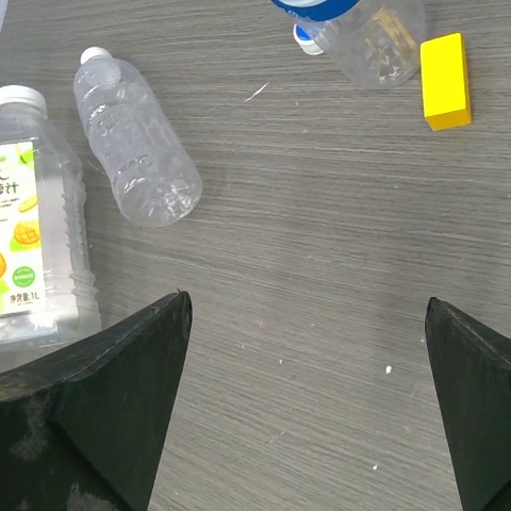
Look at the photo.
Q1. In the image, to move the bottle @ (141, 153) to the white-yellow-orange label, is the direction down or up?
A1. down

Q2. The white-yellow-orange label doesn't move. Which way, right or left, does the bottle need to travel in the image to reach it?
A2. left

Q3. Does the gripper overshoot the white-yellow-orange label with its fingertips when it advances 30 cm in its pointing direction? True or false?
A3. true

